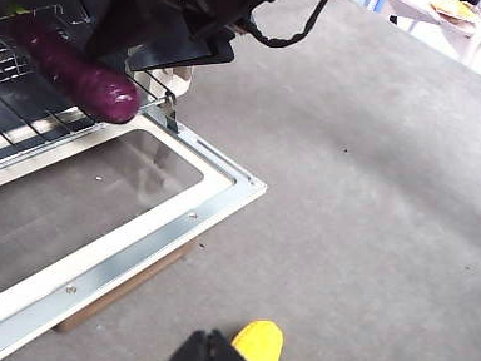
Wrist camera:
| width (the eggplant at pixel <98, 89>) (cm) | 3 |
